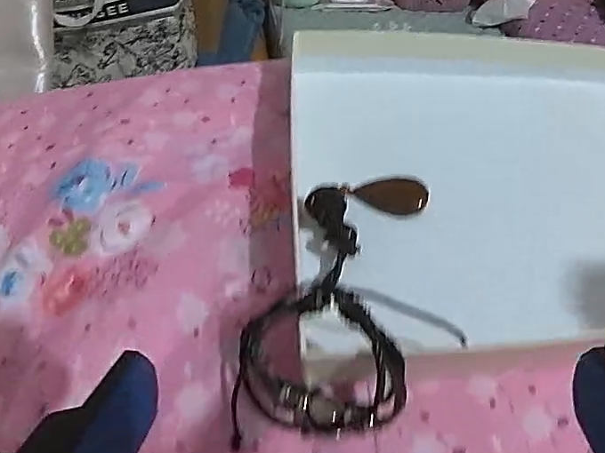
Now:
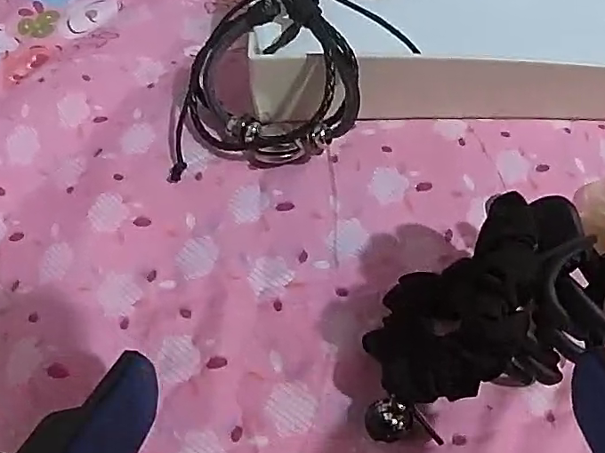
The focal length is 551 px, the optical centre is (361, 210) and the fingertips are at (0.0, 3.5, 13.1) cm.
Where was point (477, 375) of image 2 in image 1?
out of view
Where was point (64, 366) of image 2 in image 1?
out of view
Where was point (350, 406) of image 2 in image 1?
out of view
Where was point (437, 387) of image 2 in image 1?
out of view
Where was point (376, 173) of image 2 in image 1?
[416, 441]
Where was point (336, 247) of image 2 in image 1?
out of view
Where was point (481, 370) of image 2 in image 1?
out of view
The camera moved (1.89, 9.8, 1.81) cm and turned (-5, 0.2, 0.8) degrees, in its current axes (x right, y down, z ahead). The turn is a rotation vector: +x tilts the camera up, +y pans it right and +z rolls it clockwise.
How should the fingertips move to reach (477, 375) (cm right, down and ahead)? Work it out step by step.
Same point in image 1: out of view, so can't triangulate
Depth by eye ≈ 14.1 cm
Right of the camera ≈ 3.1 cm
Down from the camera ≈ 4.4 cm
Offset = (right, down, depth) - fingertips = (3.1, 4.4, 14.1) - (0.0, 3.5, 13.1) = (3.1, 0.9, 1.0) cm
Between the fingers? maybe
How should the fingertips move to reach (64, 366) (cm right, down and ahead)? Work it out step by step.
Same point in image 1: out of view, so can't triangulate
Depth by eye ≈ 15.7 cm
Right of the camera ≈ -9.8 cm
Down from the camera ≈ 5.2 cm
Offset = (right, down, depth) - fingertips = (-9.8, 5.2, 15.7) - (0.0, 3.5, 13.1) = (-9.8, 1.7, 2.6) cm
Between the fingers? no
